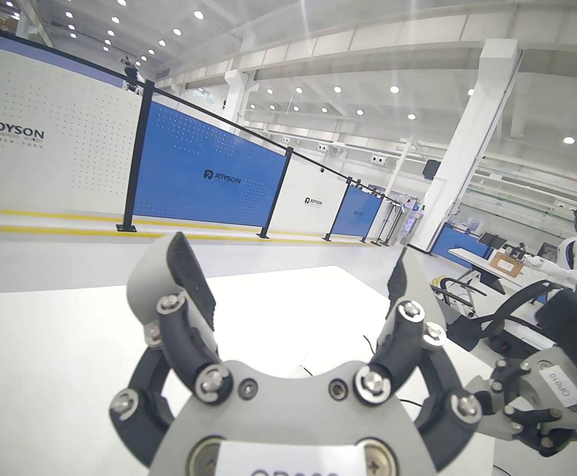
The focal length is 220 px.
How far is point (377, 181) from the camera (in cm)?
531.7
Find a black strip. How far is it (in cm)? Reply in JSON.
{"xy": [127, 225], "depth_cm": 175.5}
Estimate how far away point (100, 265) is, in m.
1.30
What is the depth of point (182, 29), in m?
4.39
